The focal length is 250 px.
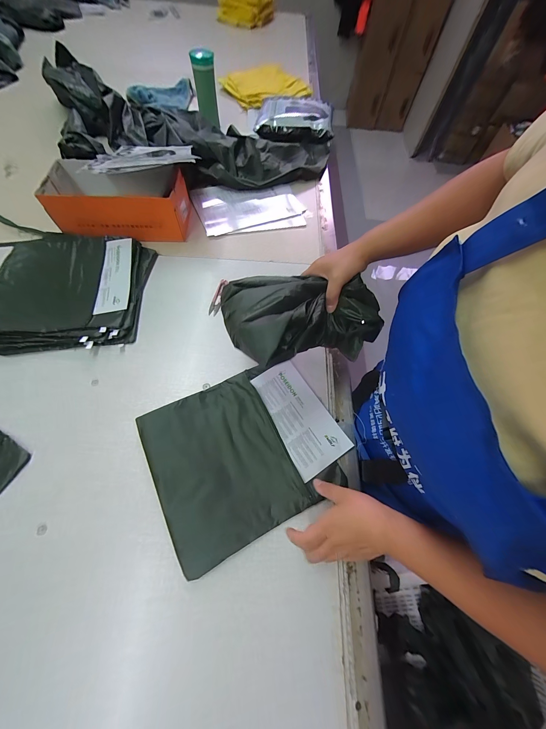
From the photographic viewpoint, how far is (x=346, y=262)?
0.40 metres

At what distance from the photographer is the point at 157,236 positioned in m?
0.67

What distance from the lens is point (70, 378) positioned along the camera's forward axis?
1.644 ft

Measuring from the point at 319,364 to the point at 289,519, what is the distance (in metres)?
0.29

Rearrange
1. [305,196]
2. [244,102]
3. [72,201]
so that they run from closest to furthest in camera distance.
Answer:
[72,201]
[305,196]
[244,102]

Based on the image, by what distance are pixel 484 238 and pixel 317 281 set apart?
0.26 metres

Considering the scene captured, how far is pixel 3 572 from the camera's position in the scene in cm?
36.8

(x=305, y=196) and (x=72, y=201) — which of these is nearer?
(x=72, y=201)

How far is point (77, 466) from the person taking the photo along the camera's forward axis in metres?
0.43

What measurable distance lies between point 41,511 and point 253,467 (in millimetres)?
341

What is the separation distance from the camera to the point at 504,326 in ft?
0.50

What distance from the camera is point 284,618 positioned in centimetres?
35.2

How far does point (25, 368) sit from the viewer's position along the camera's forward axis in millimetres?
507

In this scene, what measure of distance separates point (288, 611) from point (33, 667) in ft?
1.12

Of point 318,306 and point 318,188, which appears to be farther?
point 318,188

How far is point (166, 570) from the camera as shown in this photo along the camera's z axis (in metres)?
0.38

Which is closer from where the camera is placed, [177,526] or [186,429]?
[177,526]

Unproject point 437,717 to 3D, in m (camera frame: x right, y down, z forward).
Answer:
(0.533, 1.141, 0.815)

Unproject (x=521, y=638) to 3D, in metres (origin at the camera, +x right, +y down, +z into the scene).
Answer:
(0.215, 0.237, 0.218)

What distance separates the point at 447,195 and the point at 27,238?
37.72 inches

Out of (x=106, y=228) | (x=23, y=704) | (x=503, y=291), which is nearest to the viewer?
(x=503, y=291)

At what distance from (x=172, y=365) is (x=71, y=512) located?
287mm

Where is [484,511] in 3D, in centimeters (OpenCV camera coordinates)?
(13.7, 9.5, 16.3)
